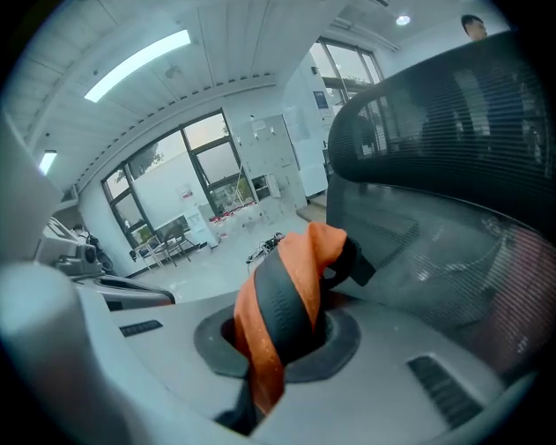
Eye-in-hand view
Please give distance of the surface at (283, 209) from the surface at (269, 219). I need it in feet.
distance from the surface at (283, 209) to the surface at (269, 219) is roughly 1.1 feet

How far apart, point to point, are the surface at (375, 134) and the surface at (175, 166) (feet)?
Measured point to point, the surface at (375, 134) and the surface at (175, 166) are 11.6 feet apart.

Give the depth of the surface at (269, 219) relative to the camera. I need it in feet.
The z-distance from the camera to the surface at (269, 219) is 8.5 feet.

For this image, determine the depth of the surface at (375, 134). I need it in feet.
The scene depth at the surface at (375, 134) is 0.5 feet.

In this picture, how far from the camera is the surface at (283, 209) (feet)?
From the viewpoint of this photo, the surface at (283, 209) is 8.4 feet away.

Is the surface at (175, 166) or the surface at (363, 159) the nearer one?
In the comparison between the surface at (175, 166) and the surface at (363, 159), the closer to the camera is the surface at (363, 159).

